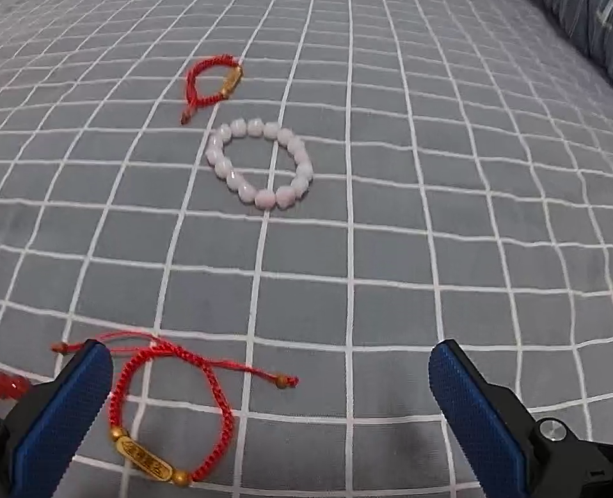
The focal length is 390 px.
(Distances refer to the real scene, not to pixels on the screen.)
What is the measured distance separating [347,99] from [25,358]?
0.286 m

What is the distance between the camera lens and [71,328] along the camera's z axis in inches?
6.96

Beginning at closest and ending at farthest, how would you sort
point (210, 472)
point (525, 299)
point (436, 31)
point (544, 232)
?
point (210, 472) < point (525, 299) < point (544, 232) < point (436, 31)

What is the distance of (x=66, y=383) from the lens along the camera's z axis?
7.9 cm

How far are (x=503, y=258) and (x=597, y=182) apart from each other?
0.469ft

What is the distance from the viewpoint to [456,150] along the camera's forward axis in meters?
0.272

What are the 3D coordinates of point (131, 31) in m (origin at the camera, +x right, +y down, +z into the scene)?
(-0.192, -0.243, 0.361)

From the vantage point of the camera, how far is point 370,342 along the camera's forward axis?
191 millimetres

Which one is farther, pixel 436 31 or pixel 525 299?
pixel 436 31

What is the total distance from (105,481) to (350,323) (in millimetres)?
141

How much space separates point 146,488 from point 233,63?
0.319 metres

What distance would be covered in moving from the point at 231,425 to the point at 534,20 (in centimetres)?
72.6

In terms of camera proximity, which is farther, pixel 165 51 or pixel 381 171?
pixel 165 51

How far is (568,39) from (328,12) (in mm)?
438

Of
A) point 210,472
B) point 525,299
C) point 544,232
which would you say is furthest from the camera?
point 544,232

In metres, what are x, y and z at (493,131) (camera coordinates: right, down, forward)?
(0.156, -0.095, 0.289)

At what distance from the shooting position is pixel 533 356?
0.630ft

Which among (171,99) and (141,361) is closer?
(141,361)

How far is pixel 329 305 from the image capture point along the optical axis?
0.200m

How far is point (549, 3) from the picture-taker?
507mm

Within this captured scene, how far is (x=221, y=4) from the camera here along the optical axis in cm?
41.0

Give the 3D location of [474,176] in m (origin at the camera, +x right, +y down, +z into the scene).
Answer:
(0.120, -0.050, 0.259)

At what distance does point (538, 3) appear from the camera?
0.562 m
